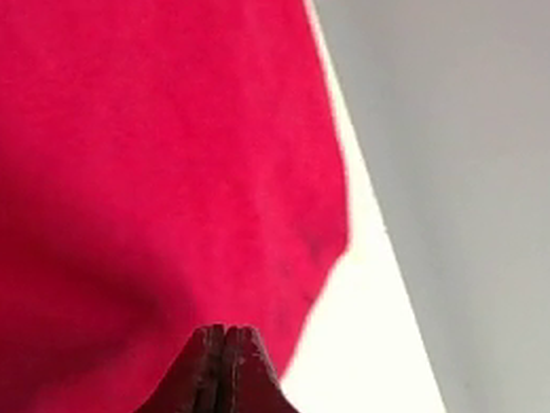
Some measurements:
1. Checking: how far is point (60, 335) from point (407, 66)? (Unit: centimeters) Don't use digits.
Seventeen centimetres
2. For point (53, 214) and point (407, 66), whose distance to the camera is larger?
Point (407, 66)
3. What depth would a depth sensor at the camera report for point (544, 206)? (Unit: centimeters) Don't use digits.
Thirty-two centimetres
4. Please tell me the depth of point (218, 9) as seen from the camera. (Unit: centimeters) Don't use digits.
Twenty-two centimetres
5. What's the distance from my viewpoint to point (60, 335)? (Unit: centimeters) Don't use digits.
Seventeen centimetres
